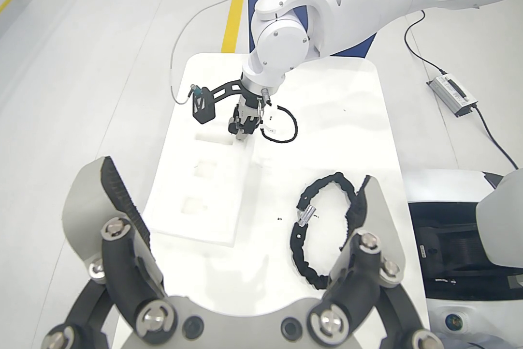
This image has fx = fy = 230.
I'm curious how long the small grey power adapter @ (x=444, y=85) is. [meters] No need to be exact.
Probably 0.29 meters.

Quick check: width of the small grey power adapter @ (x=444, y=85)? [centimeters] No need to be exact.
roughly 15 centimeters

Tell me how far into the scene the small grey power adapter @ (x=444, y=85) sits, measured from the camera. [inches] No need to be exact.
I'd say 54 inches.

